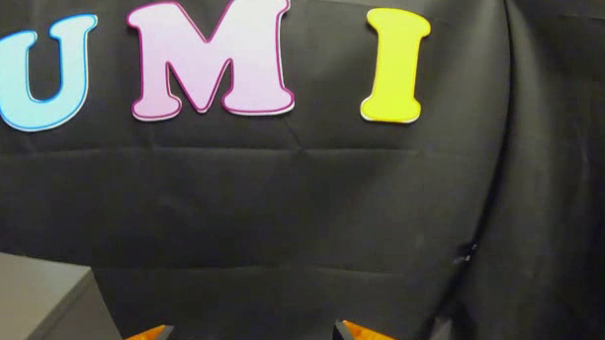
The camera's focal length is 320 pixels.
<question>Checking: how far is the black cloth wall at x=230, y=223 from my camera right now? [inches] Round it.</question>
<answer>29 inches</answer>
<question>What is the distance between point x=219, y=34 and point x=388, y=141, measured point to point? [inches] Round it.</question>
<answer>18 inches</answer>
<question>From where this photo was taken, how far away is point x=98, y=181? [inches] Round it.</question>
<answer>26 inches</answer>
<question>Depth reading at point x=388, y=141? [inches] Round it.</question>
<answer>29 inches</answer>
